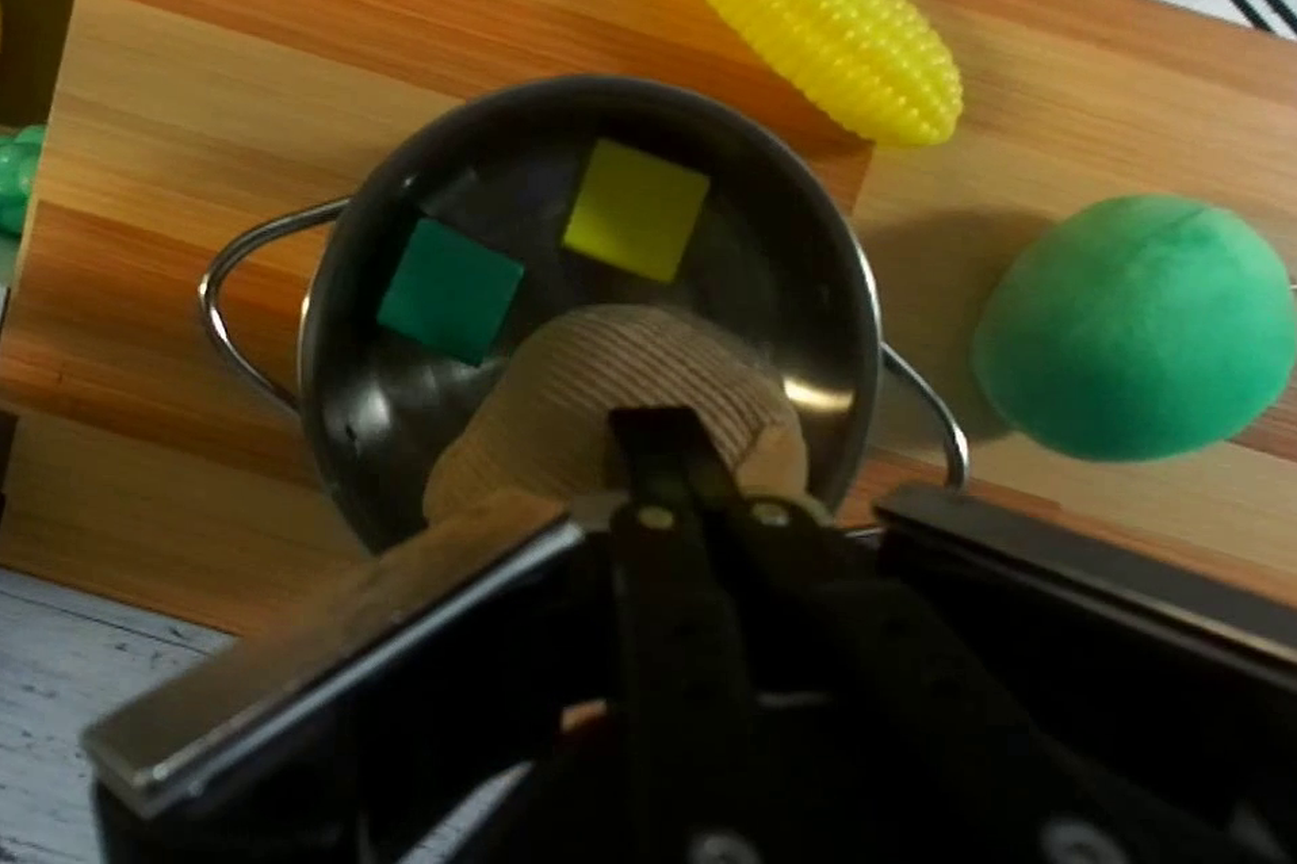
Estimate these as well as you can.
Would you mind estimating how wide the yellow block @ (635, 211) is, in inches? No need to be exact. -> That'd be about 1 inch.
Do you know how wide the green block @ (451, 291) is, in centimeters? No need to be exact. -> I'd say 3 centimeters.
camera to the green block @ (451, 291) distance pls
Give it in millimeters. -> Looks like 229 millimeters.
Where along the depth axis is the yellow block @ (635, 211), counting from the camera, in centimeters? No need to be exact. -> It's 23 centimeters away.
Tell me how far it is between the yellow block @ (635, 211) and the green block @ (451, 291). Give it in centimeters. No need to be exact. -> ~5 centimeters
